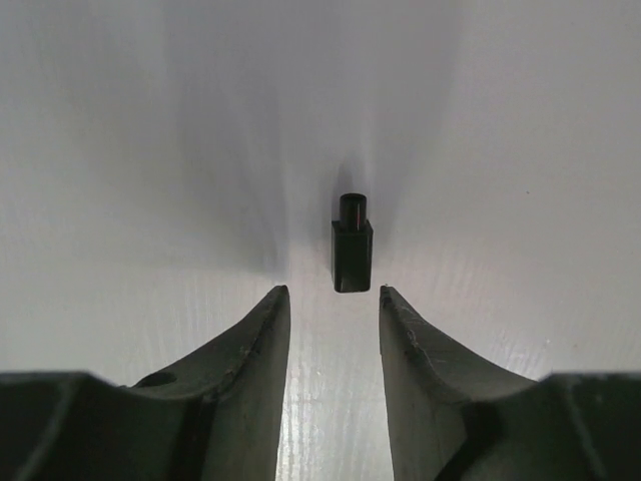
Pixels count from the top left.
Query: Could you check if the white table at <564, 150> is closer to the camera than 33 centimetres? Answer yes or no.
Result: yes
Query: Please report the distance between the lens and pixel <638, 189>.
Result: around 15.5 centimetres
Query: pixel <459, 380> further than 10 centimetres from cam
Answer yes or no.
Result: no
Query: How far away from the viewer does pixel <47, 159> sit?
Result: around 13.4 centimetres
Query: does the camera sit more than 7.2 centimetres from pixel <273, 66>
Answer yes or no.
Result: yes
Query: Depth to pixel <147, 116>, please.
Result: around 13.0 centimetres
Query: how far apart pixel <103, 230> and the white table at <564, 150>
Result: around 16.0 centimetres
